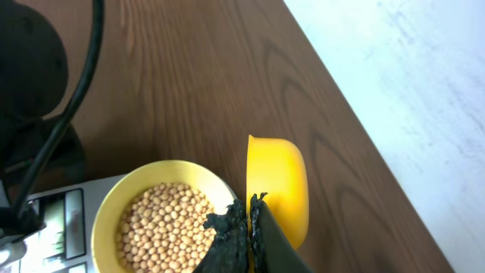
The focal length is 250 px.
Prompt: From the TCP, which is closer: the yellow scoop at pixel <275, 173> or the white scale at pixel <57, 254>?
Response: The yellow scoop

